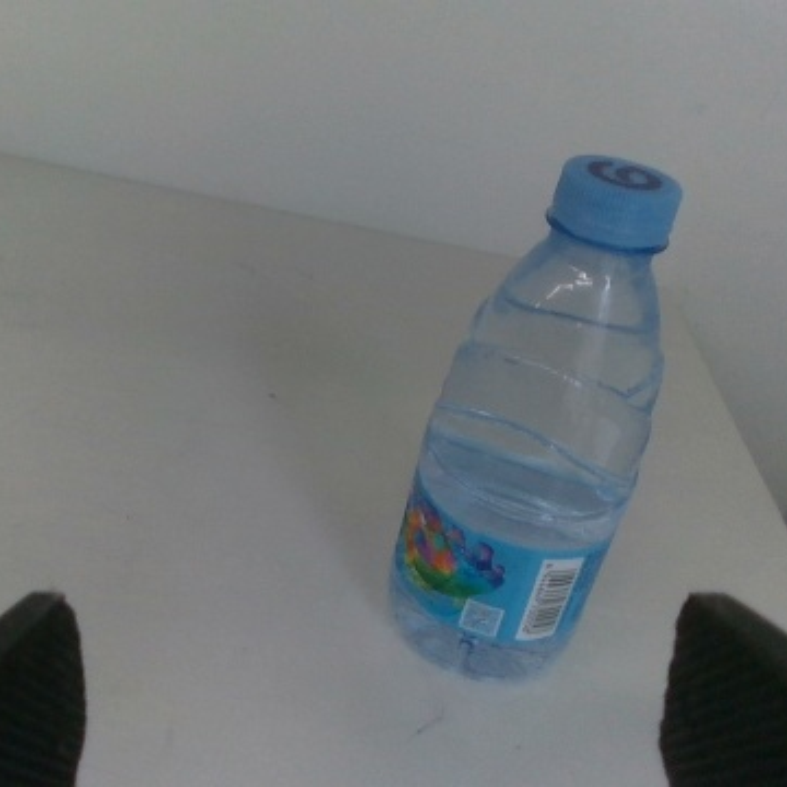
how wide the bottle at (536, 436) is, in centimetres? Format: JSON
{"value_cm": 5.8}
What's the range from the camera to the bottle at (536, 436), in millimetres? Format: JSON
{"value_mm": 266}
